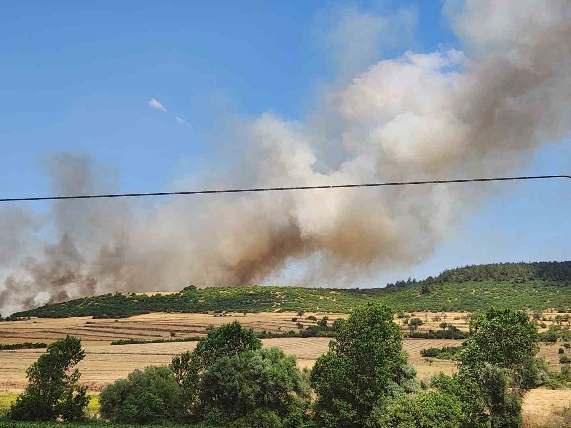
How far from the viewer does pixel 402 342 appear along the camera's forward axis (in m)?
61.4

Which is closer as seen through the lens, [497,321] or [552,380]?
[497,321]

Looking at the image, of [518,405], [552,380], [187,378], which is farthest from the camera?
[552,380]

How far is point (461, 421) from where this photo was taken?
52331 millimetres

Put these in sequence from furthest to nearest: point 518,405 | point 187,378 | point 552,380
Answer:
point 552,380, point 187,378, point 518,405

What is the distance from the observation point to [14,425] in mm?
52751

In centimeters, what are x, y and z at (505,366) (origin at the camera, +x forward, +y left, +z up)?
(5777, -2328, -1622)

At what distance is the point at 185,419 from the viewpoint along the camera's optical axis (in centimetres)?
5962

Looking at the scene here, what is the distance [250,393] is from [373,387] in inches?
515

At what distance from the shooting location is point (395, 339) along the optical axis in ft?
201

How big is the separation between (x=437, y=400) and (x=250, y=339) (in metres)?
24.2

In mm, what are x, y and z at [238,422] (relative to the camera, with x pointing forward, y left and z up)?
(56555, 4849, -21754)

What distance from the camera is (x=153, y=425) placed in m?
56.5

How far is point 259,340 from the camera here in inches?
2580

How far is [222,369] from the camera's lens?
59.8m

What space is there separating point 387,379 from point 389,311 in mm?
7993

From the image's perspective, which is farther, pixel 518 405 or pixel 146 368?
pixel 146 368

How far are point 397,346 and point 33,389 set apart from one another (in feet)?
134

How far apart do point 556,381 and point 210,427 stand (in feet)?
168

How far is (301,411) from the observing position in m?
58.9

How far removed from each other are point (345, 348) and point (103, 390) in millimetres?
27217

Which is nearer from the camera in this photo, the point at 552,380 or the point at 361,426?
the point at 361,426

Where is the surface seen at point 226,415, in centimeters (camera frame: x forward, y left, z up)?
(5786, 632, -2154)
